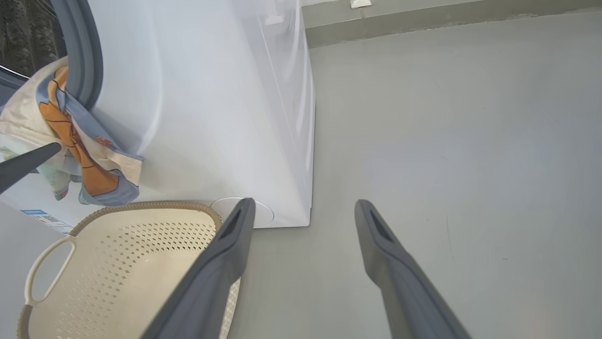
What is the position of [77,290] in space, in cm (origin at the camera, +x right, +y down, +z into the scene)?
(-36.6, 19.9, 39.3)

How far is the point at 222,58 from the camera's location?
0.212 metres

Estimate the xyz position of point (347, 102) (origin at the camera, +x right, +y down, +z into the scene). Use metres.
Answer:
(0.123, -0.176, 0.658)

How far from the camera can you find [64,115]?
26.7cm

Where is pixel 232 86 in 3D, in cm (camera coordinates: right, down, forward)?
(-6.4, -7.8, 23.3)

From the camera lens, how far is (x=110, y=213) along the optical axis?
0.414 meters

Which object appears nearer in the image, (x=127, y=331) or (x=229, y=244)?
(x=229, y=244)

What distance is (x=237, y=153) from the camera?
30.6cm

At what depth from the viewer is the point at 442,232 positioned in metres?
0.411

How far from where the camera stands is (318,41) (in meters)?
0.848

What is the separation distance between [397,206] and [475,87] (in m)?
0.385

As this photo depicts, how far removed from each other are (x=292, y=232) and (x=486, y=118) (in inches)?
18.77

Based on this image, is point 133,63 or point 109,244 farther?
point 109,244

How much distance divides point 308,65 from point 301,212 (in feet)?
1.186

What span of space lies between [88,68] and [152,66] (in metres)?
0.076

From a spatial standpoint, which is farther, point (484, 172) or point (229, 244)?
point (484, 172)

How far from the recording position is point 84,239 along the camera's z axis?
1.333 feet

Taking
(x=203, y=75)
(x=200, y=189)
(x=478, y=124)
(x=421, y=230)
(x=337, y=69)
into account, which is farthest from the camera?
(x=337, y=69)

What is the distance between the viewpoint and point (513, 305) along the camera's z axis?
0.332m

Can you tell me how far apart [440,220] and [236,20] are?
0.420 m

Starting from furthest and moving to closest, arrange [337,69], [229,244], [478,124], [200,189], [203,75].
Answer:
1. [337,69]
2. [478,124]
3. [200,189]
4. [203,75]
5. [229,244]

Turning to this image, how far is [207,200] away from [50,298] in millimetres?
275

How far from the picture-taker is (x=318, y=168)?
543 millimetres
